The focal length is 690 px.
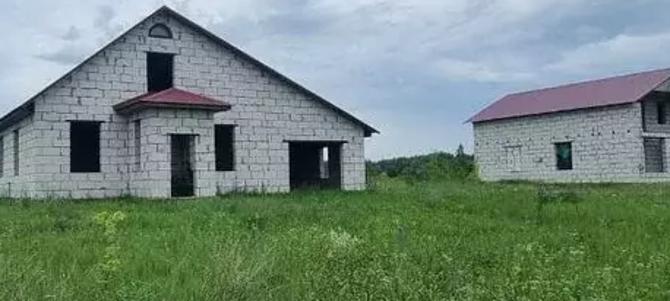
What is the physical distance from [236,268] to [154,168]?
12796mm

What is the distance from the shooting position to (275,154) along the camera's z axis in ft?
69.3

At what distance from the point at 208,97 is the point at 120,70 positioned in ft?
8.68

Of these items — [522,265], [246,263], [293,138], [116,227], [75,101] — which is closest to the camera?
[246,263]

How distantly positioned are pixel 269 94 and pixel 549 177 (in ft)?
70.8

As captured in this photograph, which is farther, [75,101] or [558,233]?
[75,101]

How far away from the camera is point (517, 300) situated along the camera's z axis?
5.76m

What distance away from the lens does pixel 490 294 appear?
5.88 m

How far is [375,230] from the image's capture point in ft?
32.5

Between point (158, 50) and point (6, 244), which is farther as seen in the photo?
point (158, 50)

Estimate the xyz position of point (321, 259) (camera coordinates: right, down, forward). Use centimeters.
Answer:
(-18, 112, 723)

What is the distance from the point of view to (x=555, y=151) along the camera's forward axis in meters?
38.3

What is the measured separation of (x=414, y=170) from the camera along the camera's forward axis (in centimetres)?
4392

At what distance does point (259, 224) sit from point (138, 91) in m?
10.1

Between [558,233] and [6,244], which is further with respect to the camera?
[558,233]

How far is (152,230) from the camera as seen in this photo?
9.67m

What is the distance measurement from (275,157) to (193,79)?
11.3 ft

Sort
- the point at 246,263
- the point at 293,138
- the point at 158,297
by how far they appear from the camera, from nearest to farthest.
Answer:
the point at 158,297
the point at 246,263
the point at 293,138

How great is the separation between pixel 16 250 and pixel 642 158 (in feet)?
104

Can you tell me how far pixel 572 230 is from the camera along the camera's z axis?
399 inches

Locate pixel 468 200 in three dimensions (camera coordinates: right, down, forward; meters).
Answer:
(2.72, 1.07, 15.49)

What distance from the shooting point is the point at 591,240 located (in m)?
9.18

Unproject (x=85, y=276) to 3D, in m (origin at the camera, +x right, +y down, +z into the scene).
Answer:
(-2.16, 1.10, 5.70)
